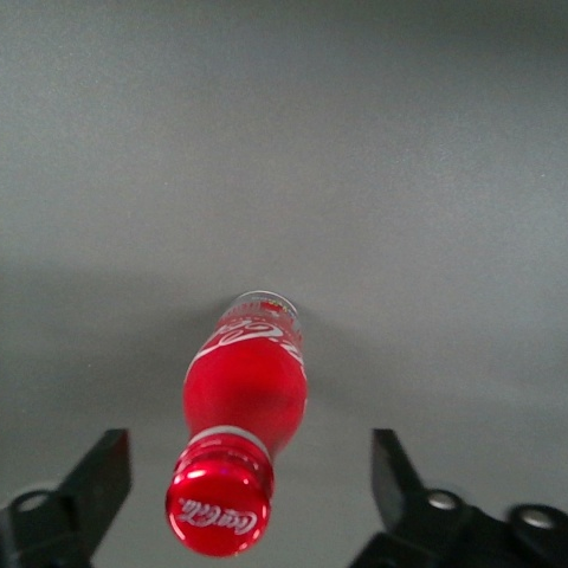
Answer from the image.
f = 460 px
bottle pixel: (243, 439)
